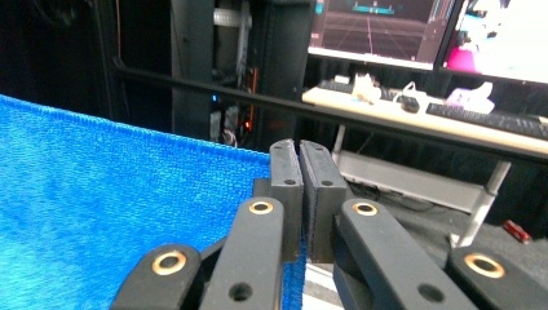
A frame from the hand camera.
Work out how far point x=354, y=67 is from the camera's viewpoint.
171.7 centimetres
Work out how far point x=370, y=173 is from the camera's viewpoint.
152.6 centimetres
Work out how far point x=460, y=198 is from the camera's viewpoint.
138.9 centimetres
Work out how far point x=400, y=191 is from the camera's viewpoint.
149.6 centimetres
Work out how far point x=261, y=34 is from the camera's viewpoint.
179.3 centimetres
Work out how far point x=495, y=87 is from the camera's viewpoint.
118.4 centimetres
